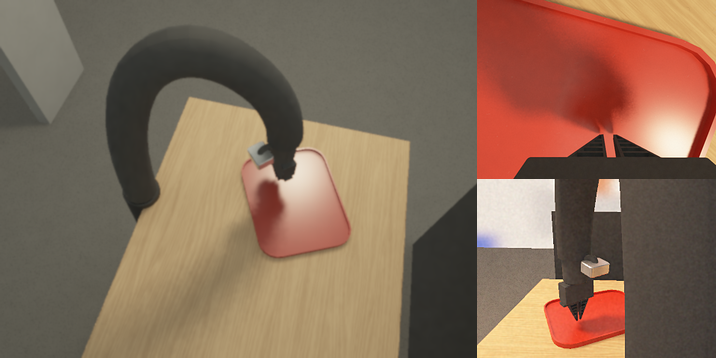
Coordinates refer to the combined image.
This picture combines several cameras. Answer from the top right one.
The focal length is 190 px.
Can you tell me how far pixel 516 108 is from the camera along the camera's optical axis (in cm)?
15.2

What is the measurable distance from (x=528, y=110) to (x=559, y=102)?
2.7 centimetres

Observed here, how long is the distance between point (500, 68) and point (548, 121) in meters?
0.056

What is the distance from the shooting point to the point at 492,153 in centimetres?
15.8

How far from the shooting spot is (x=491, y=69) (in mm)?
148

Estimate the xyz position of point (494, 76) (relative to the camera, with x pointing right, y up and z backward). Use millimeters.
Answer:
(-80, 10, -149)

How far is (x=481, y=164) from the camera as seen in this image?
0.160m

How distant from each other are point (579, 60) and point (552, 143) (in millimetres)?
71

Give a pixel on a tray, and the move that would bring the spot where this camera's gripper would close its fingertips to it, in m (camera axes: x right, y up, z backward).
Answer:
(584, 86), offset (-0.019, 0.039, 0.000)

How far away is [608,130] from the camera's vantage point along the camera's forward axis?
15.3cm

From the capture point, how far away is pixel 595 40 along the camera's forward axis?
0.468 feet

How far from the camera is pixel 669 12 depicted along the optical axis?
0.141 metres

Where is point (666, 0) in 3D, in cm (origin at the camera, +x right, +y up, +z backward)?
(5.2, 6.6, -14.0)

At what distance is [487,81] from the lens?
0.149m

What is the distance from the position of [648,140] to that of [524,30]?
130 millimetres
